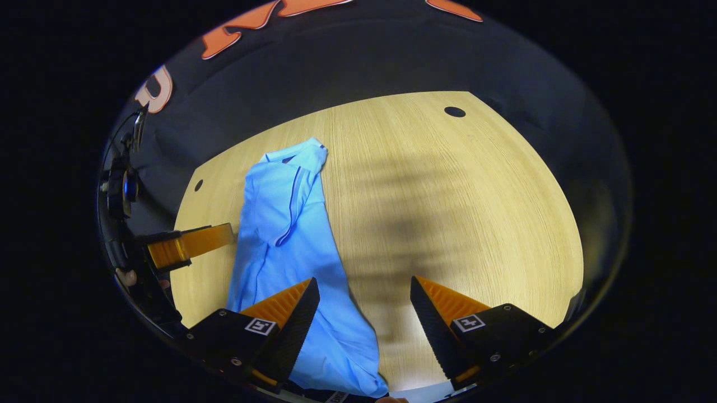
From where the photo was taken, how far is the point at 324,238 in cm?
24.8

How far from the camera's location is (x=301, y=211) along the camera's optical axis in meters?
0.279

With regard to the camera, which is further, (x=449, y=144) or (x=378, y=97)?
(x=378, y=97)

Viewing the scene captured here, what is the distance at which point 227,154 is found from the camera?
1.599 ft

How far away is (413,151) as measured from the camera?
29.5 centimetres

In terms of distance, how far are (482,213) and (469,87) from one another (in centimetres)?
47.6

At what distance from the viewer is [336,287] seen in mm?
205

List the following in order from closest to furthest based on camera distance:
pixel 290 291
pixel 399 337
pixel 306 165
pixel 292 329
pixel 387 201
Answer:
pixel 292 329 → pixel 290 291 → pixel 399 337 → pixel 387 201 → pixel 306 165

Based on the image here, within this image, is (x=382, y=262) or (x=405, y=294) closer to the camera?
(x=405, y=294)

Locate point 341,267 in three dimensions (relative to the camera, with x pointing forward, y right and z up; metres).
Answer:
(0.221, -0.024, -0.090)

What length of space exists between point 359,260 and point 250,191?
26.4 cm

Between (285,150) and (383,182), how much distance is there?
0.253 m

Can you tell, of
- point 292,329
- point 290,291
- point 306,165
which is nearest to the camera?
point 292,329

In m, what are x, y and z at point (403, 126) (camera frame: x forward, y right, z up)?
(0.338, 0.093, 0.191)

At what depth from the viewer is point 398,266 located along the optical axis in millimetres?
206

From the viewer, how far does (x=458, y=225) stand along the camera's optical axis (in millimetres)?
212

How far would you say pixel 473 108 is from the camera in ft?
1.086

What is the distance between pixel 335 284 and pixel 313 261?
0.048 meters

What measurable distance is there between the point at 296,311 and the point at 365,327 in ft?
0.428

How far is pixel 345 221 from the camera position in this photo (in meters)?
0.257

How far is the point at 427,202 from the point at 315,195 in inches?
6.94

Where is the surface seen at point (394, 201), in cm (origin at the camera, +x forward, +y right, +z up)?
(25.5, 5.0, 0.8)

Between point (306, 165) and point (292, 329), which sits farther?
point (306, 165)
